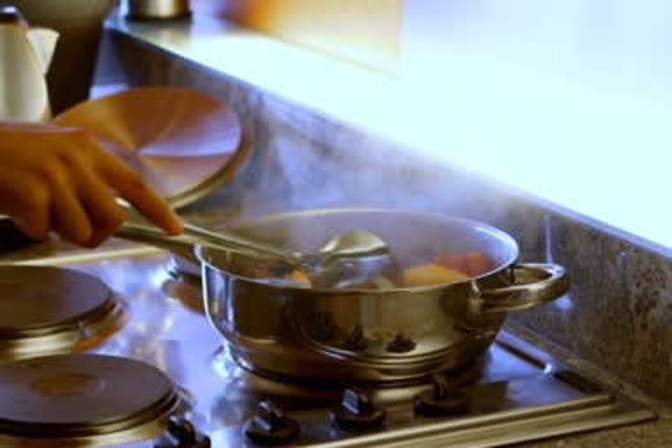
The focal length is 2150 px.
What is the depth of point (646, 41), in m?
1.796
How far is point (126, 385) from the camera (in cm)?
163.9
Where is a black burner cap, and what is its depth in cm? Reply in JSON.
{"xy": [2, 301], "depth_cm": 185.9}
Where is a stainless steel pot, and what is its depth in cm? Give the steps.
Position in the image: (370, 316)
Endpoints: (207, 308), (565, 287)
Size in the image = √((565 - 207)² + (308 - 287)²) = 359 px
Real size ≈ 26.9 cm
Distance from the camera = focal length · real size / size in the image = 2150 · 26.9 / 359 = 161.1 cm
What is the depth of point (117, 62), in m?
2.750
